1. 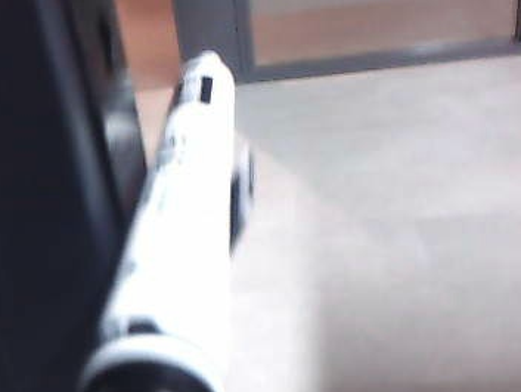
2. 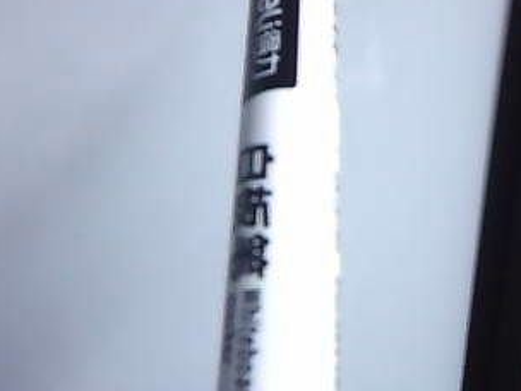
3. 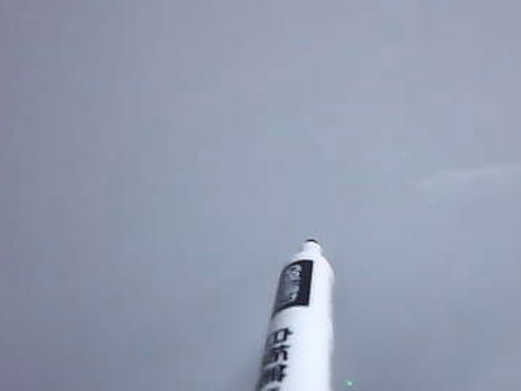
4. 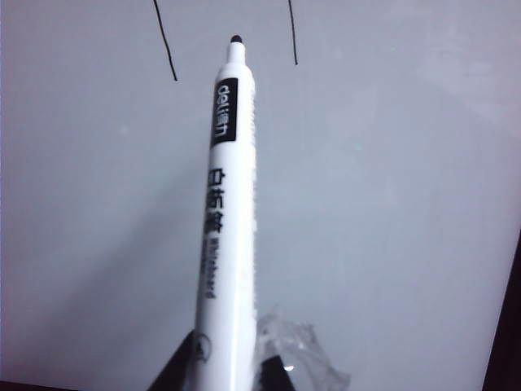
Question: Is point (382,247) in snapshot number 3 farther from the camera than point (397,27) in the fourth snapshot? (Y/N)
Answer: N

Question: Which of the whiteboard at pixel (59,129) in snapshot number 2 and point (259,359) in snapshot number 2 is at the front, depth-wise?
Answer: Point (259,359) in snapshot number 2

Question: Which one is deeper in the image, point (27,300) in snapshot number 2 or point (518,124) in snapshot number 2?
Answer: Point (27,300) in snapshot number 2

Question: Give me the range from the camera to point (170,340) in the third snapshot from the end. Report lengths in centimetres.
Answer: 51.0 cm

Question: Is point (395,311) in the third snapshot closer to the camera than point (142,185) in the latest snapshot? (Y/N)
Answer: Y

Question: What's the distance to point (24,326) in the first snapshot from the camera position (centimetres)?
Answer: 9.9 cm

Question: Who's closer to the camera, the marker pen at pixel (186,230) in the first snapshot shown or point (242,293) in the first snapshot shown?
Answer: The marker pen at pixel (186,230) in the first snapshot shown

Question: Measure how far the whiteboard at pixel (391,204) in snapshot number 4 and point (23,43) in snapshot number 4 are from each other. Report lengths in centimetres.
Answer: 37.4 cm

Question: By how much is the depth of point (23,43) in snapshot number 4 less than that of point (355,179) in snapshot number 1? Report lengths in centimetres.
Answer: 176.6 cm

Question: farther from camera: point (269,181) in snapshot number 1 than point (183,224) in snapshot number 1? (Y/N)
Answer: Y

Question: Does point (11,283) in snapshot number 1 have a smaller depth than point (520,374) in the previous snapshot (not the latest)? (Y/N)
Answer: Y

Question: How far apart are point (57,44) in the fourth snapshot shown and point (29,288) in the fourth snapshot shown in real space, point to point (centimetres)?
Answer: 33.9 cm

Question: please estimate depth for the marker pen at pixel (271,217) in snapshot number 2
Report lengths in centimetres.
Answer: 9.9 cm

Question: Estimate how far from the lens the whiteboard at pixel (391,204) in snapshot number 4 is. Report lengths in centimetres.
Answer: 36.0 cm

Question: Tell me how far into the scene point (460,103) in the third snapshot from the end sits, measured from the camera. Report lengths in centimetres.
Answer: 41.8 cm

